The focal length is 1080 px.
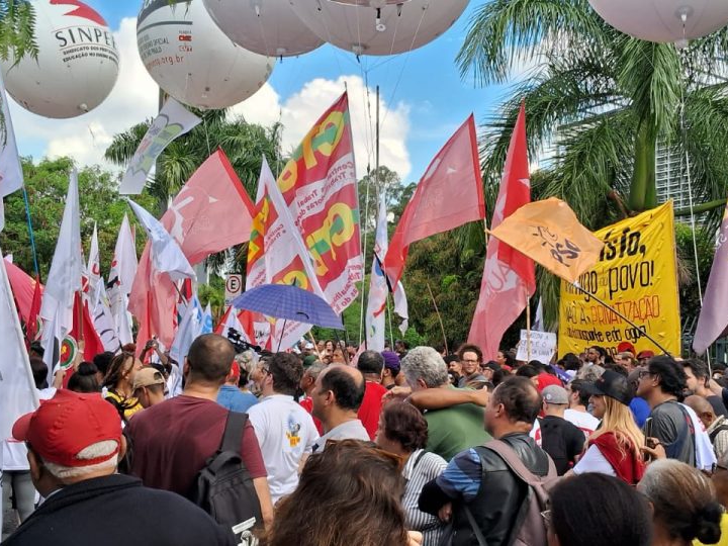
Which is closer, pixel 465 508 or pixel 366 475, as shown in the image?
pixel 366 475

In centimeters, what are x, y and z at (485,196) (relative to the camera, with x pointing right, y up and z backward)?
(250, 157, -2214)

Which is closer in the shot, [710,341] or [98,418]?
[98,418]

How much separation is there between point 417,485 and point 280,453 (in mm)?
1384

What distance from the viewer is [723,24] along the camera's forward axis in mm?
9947

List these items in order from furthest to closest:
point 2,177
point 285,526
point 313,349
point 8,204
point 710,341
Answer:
1. point 8,204
2. point 313,349
3. point 2,177
4. point 710,341
5. point 285,526

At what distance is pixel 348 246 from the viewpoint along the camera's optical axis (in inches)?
469

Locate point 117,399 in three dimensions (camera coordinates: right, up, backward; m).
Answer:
(-1.63, -0.84, -7.23)

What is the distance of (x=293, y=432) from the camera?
18.8 ft

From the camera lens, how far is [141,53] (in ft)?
42.1

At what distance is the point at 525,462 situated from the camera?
4459 mm

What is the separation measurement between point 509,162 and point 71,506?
9672 mm

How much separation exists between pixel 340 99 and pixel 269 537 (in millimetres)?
10155

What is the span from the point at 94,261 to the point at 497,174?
9.36 metres

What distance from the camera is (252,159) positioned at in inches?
1488

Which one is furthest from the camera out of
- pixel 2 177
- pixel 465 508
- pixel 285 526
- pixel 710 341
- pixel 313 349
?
pixel 313 349

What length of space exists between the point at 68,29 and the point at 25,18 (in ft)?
25.6

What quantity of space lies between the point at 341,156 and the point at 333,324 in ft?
10.2

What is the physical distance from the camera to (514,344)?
30661 mm

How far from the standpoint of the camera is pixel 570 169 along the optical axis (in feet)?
71.2

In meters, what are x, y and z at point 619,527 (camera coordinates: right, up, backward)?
(0.66, -0.66, -2.80)

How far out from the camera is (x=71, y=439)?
9.76 feet

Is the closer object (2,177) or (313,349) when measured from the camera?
(2,177)
